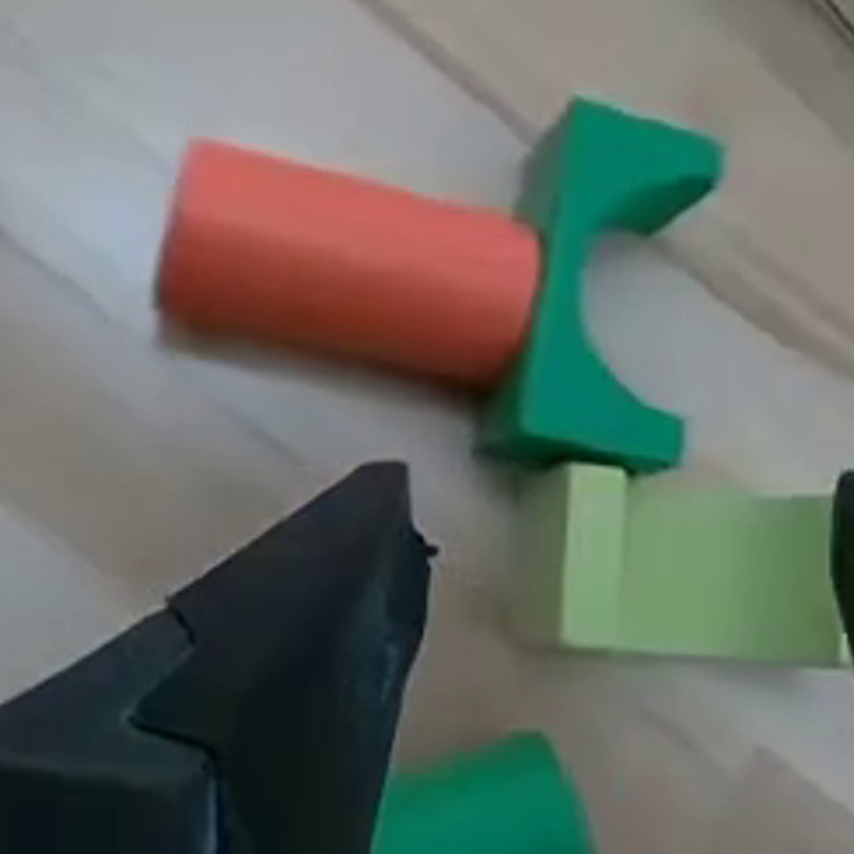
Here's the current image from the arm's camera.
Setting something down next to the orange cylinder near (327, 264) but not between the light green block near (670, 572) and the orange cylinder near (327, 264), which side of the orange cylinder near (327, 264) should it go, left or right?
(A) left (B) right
(A) left
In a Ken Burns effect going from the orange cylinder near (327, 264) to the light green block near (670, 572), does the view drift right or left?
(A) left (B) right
(B) right
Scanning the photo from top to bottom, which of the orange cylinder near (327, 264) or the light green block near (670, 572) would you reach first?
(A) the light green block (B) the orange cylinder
(B) the orange cylinder
